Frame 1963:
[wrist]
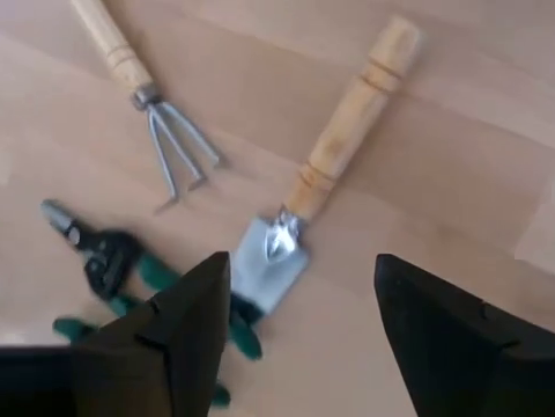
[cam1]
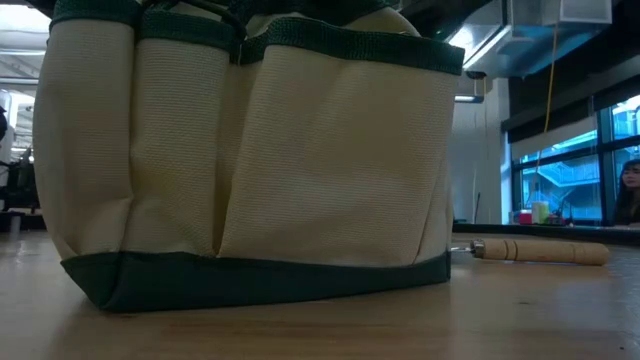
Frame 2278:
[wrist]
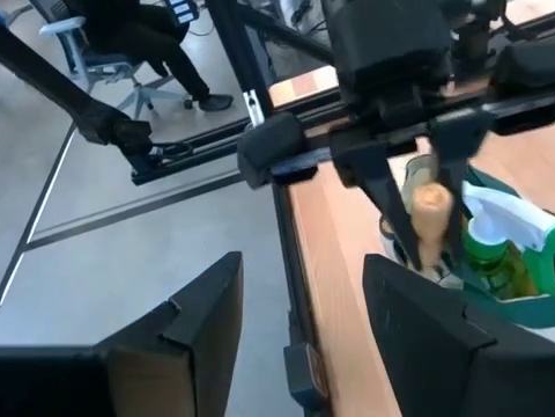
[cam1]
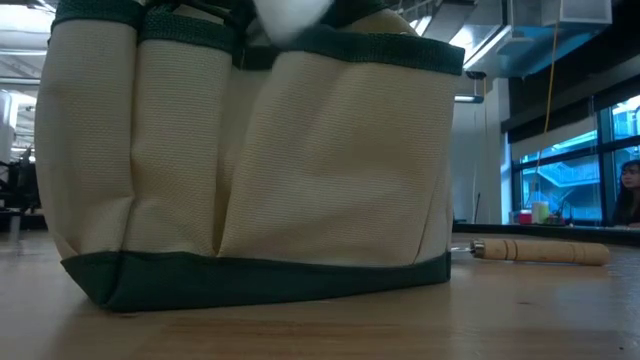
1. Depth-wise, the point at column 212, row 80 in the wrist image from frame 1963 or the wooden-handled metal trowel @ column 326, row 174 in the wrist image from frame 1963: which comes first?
The wooden-handled metal trowel @ column 326, row 174 in the wrist image from frame 1963
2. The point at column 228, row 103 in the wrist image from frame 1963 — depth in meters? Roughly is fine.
About 0.19 meters
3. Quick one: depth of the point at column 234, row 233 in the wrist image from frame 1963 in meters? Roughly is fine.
About 0.20 meters
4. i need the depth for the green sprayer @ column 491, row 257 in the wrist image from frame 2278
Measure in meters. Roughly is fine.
About 0.28 meters
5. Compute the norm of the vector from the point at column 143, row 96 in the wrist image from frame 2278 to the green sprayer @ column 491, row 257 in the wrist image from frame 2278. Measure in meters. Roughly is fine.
About 2.76 meters
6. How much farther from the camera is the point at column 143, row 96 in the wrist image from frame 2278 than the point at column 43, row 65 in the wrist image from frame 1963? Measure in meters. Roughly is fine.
2.43 meters
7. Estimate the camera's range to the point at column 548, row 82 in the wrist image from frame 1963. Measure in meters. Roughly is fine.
About 0.15 meters
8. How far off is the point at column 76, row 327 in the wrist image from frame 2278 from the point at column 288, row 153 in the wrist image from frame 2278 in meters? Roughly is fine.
About 1.78 meters
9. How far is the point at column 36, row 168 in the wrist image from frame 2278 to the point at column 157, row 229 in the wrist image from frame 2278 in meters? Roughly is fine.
About 1.50 meters
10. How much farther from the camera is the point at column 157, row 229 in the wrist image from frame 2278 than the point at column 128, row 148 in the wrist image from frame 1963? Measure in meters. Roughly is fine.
1.69 meters
